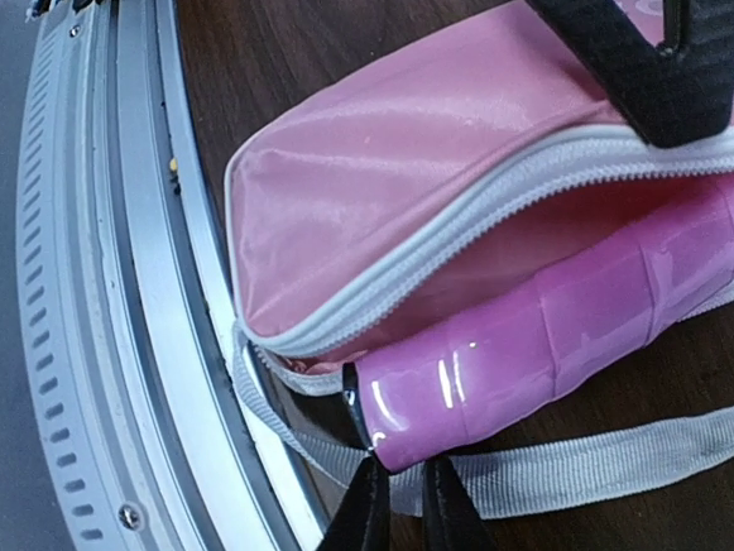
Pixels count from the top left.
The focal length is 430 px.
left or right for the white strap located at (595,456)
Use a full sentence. To grasp the white strap located at (595,456), the jaws have to slide right.
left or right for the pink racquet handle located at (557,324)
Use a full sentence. To grasp the pink racquet handle located at (557,324), the jaws have to slide right.
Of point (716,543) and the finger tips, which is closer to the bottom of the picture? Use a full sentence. Point (716,543) is closer to the bottom edge than the finger tips.
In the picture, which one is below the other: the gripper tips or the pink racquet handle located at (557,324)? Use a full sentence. The gripper tips appear below the pink racquet handle located at (557,324) in the picture.
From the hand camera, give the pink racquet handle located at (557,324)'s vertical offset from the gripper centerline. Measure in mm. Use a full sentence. The tool-frame vertical offset from the gripper line to the pink racquet handle located at (557,324) comes out to 41 millimeters up.
